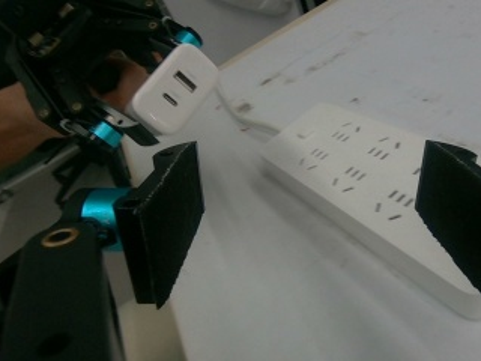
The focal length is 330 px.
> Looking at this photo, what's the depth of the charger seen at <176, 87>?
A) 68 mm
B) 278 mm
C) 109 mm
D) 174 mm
D
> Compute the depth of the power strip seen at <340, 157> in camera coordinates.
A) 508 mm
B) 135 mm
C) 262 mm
C
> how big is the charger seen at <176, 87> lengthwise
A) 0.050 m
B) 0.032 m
A
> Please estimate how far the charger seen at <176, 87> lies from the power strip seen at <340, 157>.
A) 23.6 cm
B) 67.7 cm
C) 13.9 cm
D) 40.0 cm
C
